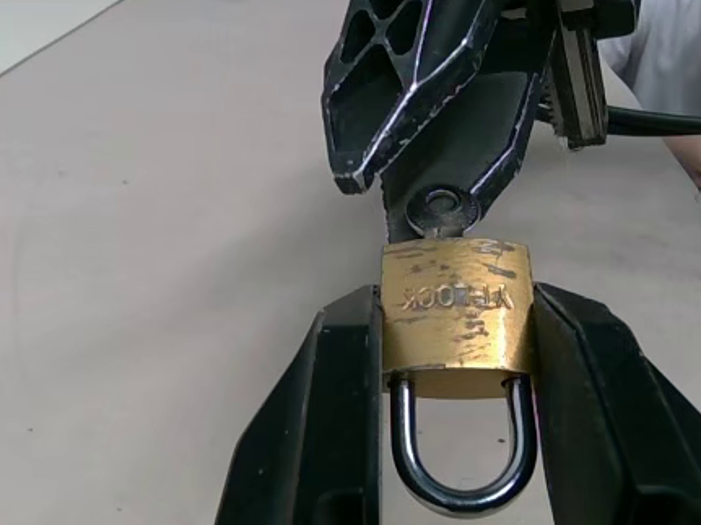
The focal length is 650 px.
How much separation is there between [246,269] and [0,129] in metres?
0.160

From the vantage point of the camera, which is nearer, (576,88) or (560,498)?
(560,498)

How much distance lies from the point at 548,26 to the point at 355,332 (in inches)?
3.78

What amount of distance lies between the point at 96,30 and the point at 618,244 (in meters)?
0.363

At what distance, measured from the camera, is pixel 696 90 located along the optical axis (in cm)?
87.5

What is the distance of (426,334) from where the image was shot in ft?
0.287

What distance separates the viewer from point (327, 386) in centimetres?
7.3

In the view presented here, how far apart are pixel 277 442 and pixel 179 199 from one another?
0.221m

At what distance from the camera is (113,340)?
204 millimetres

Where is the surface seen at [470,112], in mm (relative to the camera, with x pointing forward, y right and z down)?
(125, 24, -29)

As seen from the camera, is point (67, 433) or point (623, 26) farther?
point (67, 433)

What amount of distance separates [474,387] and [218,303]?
0.480ft

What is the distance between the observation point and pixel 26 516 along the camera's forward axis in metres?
0.154

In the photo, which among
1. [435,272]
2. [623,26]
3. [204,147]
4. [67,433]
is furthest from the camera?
[204,147]

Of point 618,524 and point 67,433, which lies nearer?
point 618,524

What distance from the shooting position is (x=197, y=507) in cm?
15.9

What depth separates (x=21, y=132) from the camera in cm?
31.1

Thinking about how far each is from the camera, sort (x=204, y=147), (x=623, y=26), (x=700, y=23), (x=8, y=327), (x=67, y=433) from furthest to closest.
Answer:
(x=700, y=23) > (x=204, y=147) > (x=8, y=327) > (x=67, y=433) > (x=623, y=26)

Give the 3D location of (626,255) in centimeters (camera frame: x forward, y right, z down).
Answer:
(27.1, 12.1, -0.3)

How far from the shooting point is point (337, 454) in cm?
6.4

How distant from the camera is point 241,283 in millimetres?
232

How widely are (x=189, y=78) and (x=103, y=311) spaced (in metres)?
0.210

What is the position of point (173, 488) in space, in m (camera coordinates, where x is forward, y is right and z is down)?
(0.163, -0.044, 0.057)
